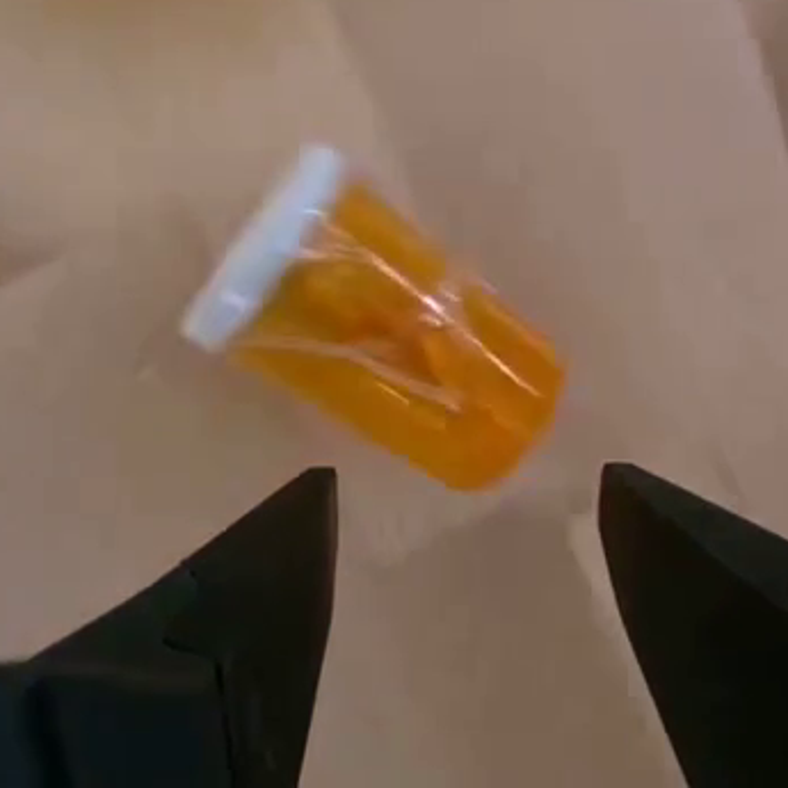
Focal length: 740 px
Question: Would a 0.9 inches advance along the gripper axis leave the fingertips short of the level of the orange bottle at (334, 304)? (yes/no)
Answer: yes

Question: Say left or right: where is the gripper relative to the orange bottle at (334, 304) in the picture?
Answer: right

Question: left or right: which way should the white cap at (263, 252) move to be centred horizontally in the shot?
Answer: right

